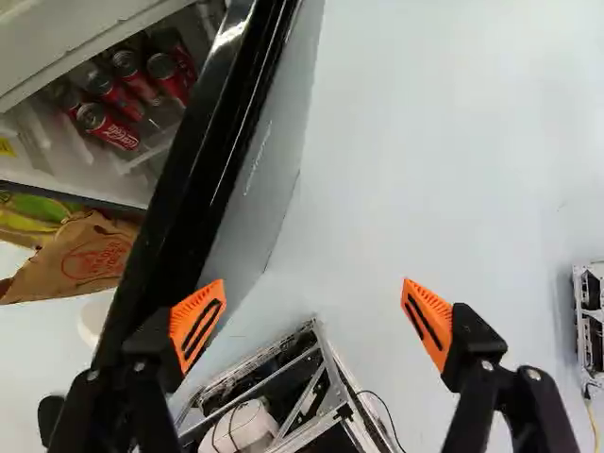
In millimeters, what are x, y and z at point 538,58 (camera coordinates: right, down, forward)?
(1140, -893, 1070)

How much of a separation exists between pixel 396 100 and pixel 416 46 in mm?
279

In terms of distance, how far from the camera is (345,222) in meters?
0.962

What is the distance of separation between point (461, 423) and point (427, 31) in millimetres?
1463

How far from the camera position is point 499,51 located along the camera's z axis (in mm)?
1048

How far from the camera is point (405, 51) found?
100.6cm

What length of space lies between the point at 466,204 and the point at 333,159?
64.2 cm

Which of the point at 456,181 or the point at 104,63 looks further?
the point at 456,181

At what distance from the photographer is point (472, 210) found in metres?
1.023

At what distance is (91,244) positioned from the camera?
25.24 inches

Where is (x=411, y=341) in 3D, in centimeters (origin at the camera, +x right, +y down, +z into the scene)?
(44.1, 45.7, 97.8)

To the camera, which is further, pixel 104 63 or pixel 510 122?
pixel 510 122

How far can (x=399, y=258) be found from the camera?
3.220ft

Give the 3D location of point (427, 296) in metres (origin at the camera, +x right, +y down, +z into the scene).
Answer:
(0.077, 0.040, 0.148)

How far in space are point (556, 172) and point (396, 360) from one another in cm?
119.6

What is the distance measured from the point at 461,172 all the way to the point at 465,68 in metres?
0.493

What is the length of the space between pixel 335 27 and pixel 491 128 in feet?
2.781

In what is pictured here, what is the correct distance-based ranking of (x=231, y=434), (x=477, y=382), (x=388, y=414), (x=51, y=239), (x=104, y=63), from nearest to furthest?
(x=477, y=382), (x=104, y=63), (x=231, y=434), (x=51, y=239), (x=388, y=414)

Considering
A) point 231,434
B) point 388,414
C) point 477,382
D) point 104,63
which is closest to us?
point 477,382

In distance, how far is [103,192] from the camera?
1.379 ft

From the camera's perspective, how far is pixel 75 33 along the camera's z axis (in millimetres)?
207

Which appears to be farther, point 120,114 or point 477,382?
point 120,114

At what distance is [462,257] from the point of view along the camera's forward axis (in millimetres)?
1013
